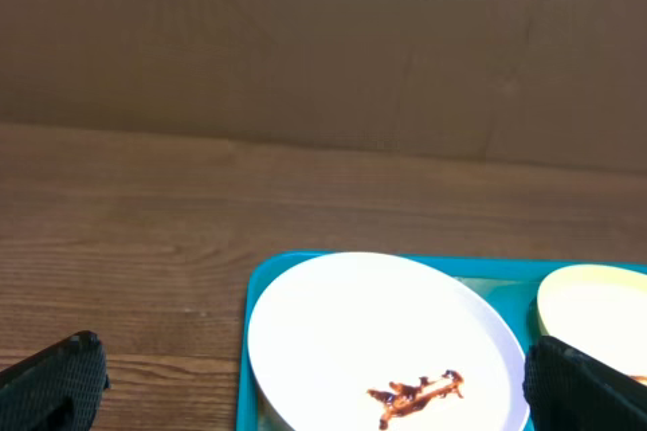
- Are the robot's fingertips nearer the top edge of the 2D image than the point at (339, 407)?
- yes
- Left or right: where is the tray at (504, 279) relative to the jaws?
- right
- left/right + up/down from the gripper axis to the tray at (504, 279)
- right 0.171 m, down 0.165 m
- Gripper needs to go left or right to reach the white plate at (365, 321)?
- right
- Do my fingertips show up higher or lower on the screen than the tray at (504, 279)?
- lower
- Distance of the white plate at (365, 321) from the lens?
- 0.329 m
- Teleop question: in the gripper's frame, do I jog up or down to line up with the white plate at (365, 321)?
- down
